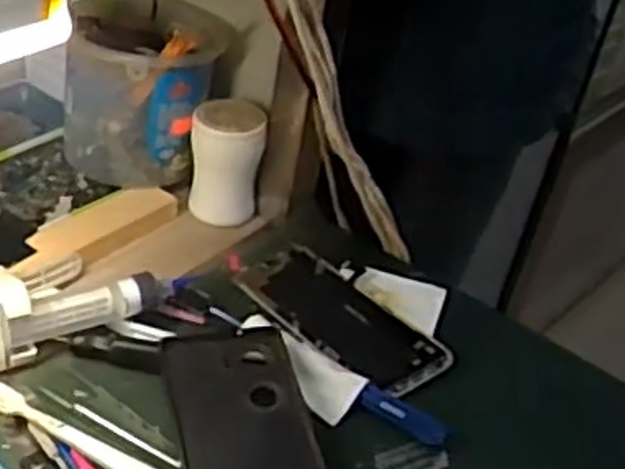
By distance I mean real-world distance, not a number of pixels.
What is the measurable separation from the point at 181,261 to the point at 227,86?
0.493ft

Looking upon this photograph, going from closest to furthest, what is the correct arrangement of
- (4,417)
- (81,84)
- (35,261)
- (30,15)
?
(30,15) → (4,417) → (35,261) → (81,84)

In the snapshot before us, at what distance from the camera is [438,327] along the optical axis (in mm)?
648

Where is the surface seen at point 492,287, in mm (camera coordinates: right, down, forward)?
(240, 71, 1344)

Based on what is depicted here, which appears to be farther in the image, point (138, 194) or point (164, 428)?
point (138, 194)

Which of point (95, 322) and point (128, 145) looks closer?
point (95, 322)

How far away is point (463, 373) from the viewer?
634 millimetres

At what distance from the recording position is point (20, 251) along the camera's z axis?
1.989 ft

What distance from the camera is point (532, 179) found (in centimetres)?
123.8

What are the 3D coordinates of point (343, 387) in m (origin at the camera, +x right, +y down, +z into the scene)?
(0.016, 0.089, 0.562)

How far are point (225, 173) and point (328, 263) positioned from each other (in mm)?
100

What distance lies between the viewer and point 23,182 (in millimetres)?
699

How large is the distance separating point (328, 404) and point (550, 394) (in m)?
0.138

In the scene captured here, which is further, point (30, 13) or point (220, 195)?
point (220, 195)

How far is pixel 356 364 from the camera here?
59.7 centimetres

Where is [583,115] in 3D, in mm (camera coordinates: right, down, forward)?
(325, -148, 1219)

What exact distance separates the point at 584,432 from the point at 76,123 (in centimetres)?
39.9

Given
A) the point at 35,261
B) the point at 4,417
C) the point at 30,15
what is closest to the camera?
the point at 30,15

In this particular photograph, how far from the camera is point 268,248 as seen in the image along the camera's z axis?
68.2cm

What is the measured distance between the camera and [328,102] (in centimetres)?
56.6

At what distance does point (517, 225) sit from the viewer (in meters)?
1.290

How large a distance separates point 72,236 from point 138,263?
51 millimetres

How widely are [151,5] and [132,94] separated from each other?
0.094m
